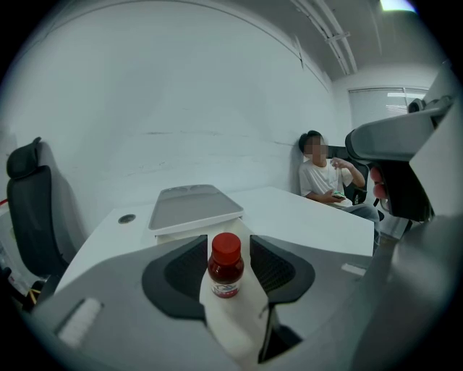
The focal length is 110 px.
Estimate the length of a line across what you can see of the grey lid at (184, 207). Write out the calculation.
Physical span ≈ 19.0 cm
Edge pixels: (152, 214), (231, 199)
Span in the image = √((231 − 152)² + (214 − 199)²) = 80 px
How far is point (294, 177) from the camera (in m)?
0.911
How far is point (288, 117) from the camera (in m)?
0.719
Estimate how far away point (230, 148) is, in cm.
55.6
